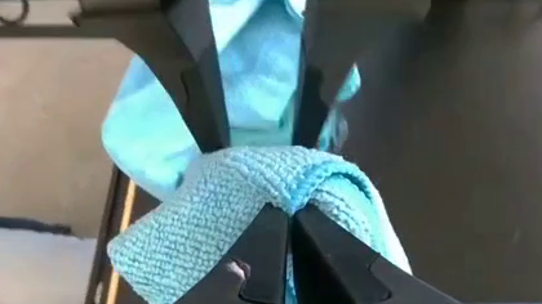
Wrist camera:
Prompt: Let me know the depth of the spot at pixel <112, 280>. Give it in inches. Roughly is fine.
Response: 15

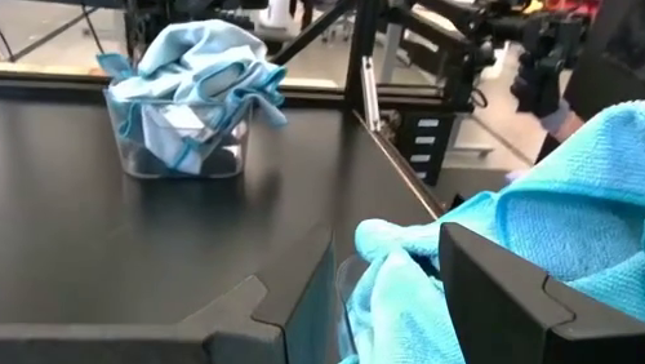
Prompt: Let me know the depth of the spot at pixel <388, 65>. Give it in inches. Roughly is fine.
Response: 146

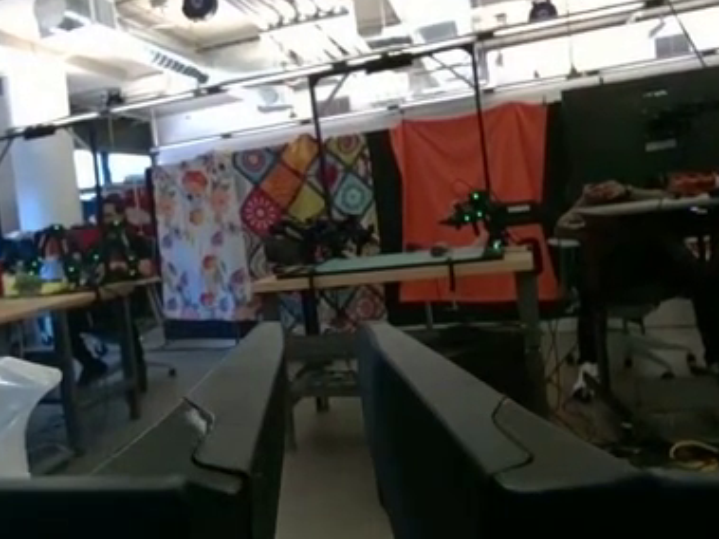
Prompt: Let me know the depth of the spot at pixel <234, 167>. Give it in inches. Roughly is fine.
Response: 197

